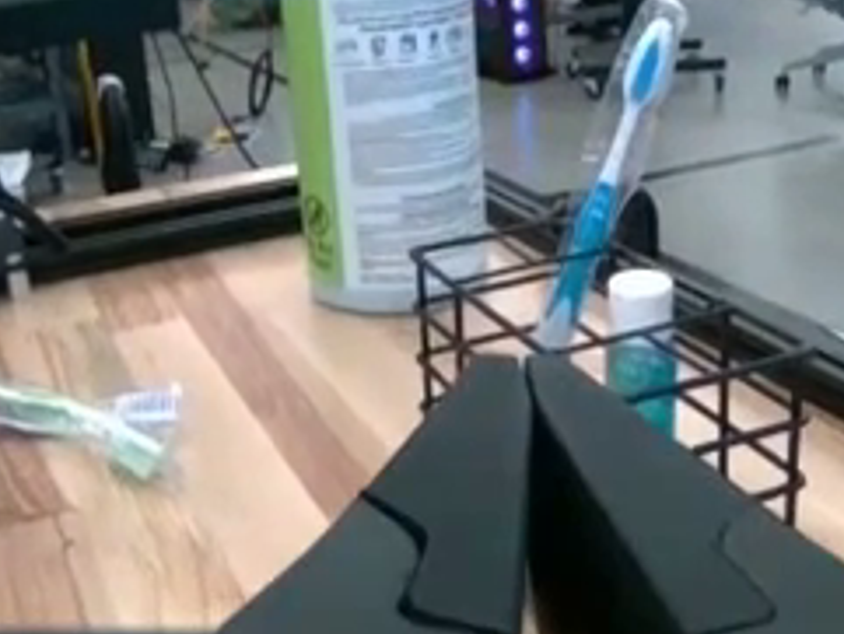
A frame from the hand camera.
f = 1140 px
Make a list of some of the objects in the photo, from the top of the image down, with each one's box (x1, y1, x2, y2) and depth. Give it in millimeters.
blue toothbrush: [536, 18, 676, 350], 409 mm
small blue bottle: [606, 270, 679, 441], 399 mm

